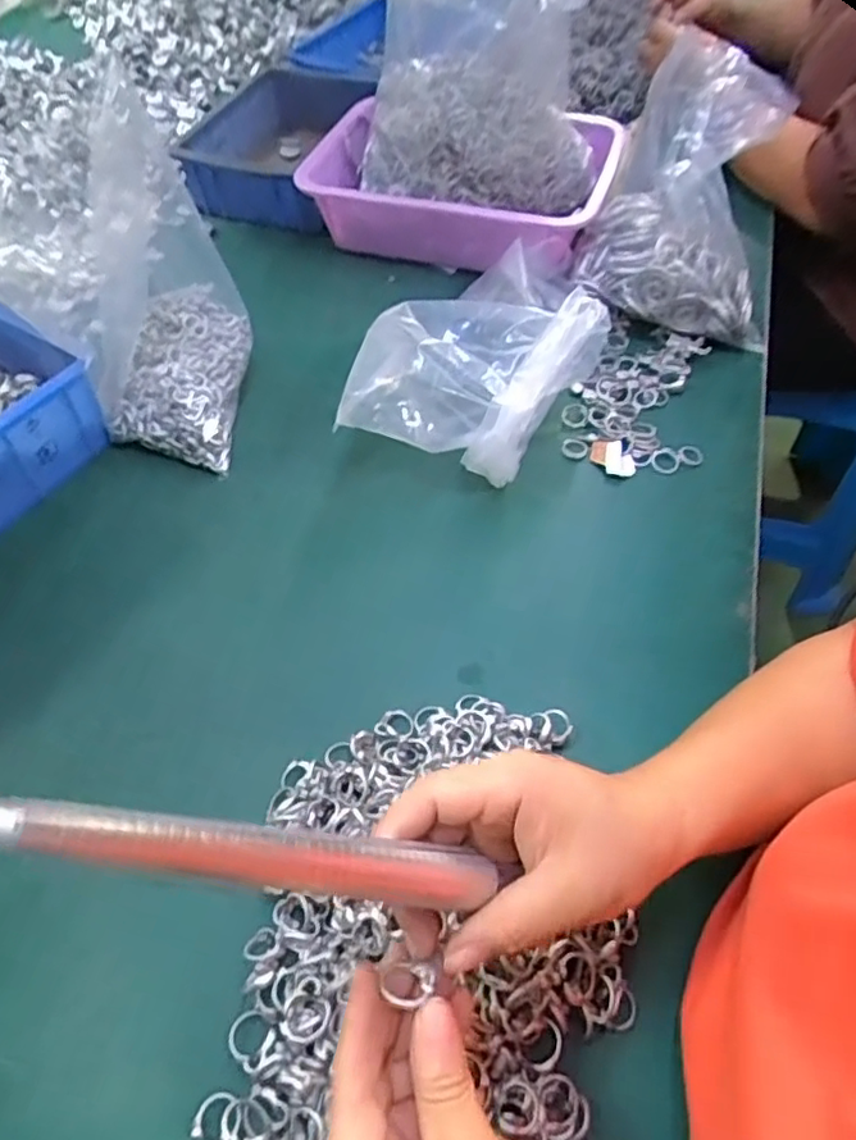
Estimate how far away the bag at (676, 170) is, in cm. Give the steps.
Endpoints: (746, 53), (630, 315)
Physical span ≈ 23.5 cm
Apparent span = √((746 - 630)² + (315 - 53)²) = 287 px
Focal length ≈ 710 px
Distance from the camera = focal length × physical span / apparent span = 710 × 23.5 / 287 = 58.1 cm
